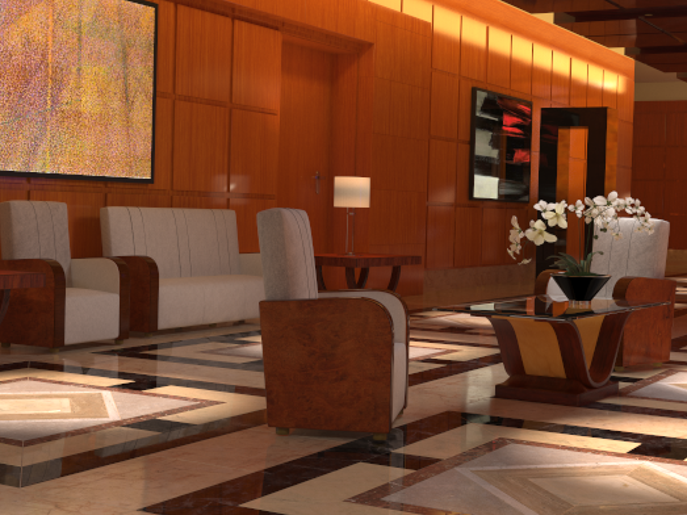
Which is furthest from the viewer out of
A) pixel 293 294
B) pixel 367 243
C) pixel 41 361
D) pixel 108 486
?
pixel 367 243

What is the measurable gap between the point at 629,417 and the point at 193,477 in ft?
7.90

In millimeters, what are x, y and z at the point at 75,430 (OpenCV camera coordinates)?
(-1134, 731, 4985)

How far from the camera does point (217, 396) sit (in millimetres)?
5960

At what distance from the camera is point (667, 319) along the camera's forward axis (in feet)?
24.6

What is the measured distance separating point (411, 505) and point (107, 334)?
438 centimetres

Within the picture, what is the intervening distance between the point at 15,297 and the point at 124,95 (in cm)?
223

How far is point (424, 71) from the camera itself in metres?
13.3

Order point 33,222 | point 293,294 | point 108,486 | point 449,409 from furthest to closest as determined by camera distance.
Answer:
1. point 33,222
2. point 449,409
3. point 293,294
4. point 108,486

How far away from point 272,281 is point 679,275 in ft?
52.8

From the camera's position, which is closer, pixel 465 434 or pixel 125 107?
pixel 465 434

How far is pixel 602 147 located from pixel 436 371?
9701mm

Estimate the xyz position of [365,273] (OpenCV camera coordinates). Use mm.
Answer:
(222, 161, 11481)

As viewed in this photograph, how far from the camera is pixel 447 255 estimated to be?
47.3 feet

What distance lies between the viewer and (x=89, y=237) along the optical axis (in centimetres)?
894

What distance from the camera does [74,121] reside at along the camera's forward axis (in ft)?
28.4

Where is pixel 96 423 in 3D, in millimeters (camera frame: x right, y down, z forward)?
(-1079, 726, 5143)

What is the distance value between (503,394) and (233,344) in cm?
262

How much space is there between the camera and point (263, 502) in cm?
384

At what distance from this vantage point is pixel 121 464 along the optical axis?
436cm

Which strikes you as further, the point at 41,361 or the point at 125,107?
the point at 125,107

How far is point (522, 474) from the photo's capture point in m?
4.33
